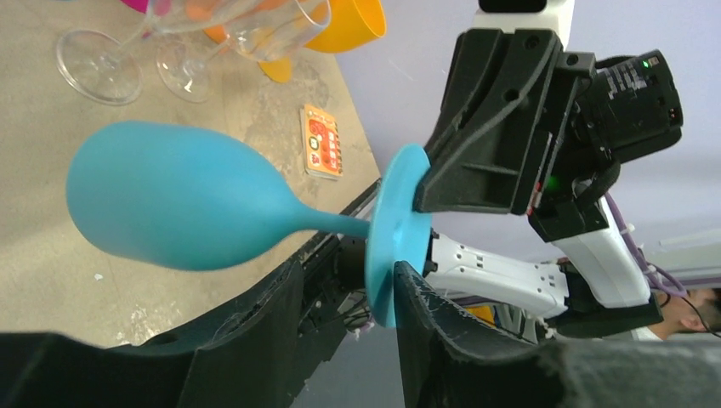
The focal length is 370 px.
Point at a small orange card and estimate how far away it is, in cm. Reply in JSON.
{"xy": [321, 142], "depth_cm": 57.6}
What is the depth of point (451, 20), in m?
0.615
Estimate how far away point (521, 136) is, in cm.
19.7
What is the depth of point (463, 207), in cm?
18.7
